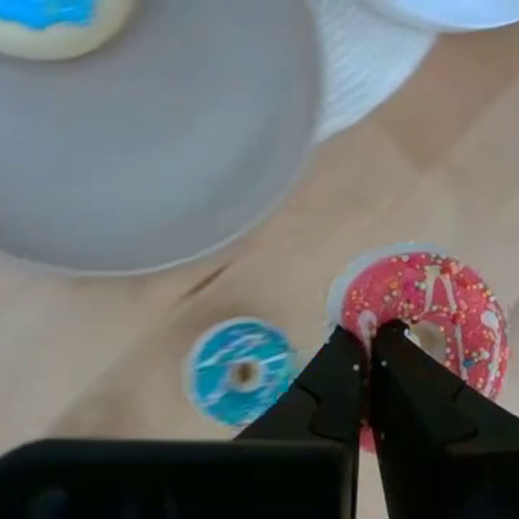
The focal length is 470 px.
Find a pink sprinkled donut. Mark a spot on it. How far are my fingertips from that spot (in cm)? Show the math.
Where the fingertips would meet: at (347, 346), depth ≈ 11.0 cm
Pink sprinkled donut: at (407, 283), depth ≈ 10.3 cm
Ahead = object depth - fingertip depth = 10.3 - 11.0 = -0.7 cm
Right of the fingertips ≈ 1.3 cm
Down from the fingertips ≈ -1.5 cm
Straight-line distance = √(ahead² + right² + down²) = √((-0.7)² + 1.3² + (-1.5)²) = 2.1 cm
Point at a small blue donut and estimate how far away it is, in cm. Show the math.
Position in the image: (244, 358)
Opposite edges: (198, 409), (277, 330)
Size in the image = √((277 - 198)² + (409 - 330)²) = 112 px
Actual size ≈ 4.8 cm
Depth = focal length · actual size / size in the image = 470 · 4.8 / 112 = 20.1 cm
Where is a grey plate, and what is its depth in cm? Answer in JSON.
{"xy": [108, 159], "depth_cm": 20.4}
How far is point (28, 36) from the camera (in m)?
0.171
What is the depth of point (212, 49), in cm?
22.0
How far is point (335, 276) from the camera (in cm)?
24.1
